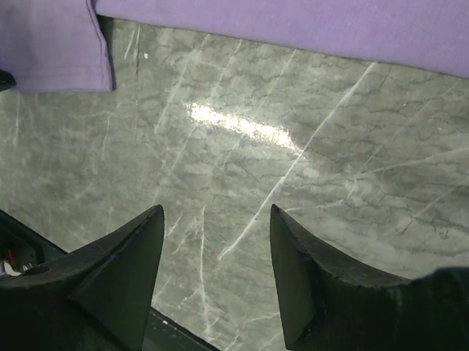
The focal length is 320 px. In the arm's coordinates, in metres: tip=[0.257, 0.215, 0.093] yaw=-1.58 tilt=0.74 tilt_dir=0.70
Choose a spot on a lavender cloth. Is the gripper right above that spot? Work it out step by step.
Lavender cloth: pixel (39, 30)
Where the gripper would land: (282, 167)
Offset right in the image ≈ -0.244 m
Offset up in the image ≈ 0.098 m
Image right, in the arm's axes = (cos(yaw), sin(yaw)) = (cos(-1.58), sin(-1.58)) = (-0.009, -1.000)
Image up, in the arm's axes = (-sin(yaw), cos(yaw)) = (1.000, -0.009)
Move = offset right * image right + offset up * image up = -0.244 * (-0.009, -1.000) + 0.098 * (1.000, -0.009) = (0.100, 0.243) m
Goal = tip + move = (0.257, 0.215) + (0.100, 0.243) = (0.357, 0.458) m
Length of the move = sqrt(0.100^2 + 0.243^2) = 0.263 m
Lined up (within 0.02 m)? 0.263 >= 0.02, so no
